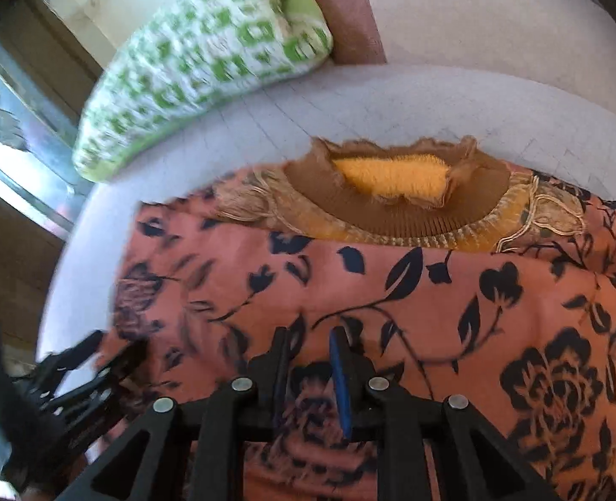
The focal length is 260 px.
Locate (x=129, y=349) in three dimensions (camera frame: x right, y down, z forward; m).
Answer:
(-0.133, 0.073, 0.152)

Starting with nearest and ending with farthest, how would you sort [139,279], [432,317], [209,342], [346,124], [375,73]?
[432,317]
[209,342]
[139,279]
[346,124]
[375,73]

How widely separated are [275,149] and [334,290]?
0.174 metres

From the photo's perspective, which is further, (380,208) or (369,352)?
(380,208)

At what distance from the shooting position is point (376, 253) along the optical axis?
147mm

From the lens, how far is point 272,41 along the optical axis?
23.7 cm

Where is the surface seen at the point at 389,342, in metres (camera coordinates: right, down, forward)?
(0.041, 0.046, 0.121)

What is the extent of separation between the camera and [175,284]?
175 mm

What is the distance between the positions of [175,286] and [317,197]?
12.1 cm

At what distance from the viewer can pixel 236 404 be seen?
66mm

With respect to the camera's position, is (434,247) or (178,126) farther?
(178,126)

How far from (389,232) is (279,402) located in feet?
0.380

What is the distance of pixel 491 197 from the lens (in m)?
0.134

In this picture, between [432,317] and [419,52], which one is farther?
[419,52]

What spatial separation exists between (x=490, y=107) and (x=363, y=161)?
18.7cm

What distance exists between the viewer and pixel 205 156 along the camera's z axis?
11.46 inches

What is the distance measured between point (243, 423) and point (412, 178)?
158mm

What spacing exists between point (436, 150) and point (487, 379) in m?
0.158

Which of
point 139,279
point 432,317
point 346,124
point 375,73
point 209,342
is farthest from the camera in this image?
point 375,73

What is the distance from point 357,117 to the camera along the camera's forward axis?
0.791 feet

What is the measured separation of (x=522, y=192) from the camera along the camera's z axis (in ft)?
0.418

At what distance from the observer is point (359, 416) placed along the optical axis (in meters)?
0.066

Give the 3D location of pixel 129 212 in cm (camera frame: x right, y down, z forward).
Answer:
(-24.7, -5.5, 29.8)
